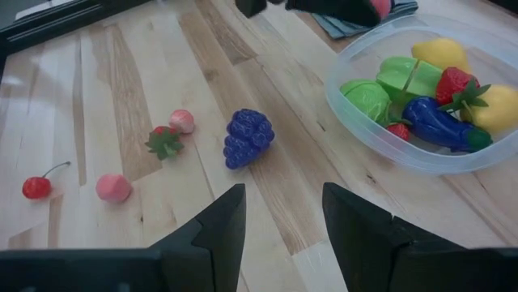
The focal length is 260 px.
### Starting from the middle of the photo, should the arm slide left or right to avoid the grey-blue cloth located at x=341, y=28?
left

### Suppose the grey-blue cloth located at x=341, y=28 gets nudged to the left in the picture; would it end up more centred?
yes

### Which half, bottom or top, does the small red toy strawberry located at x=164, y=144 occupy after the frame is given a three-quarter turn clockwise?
bottom

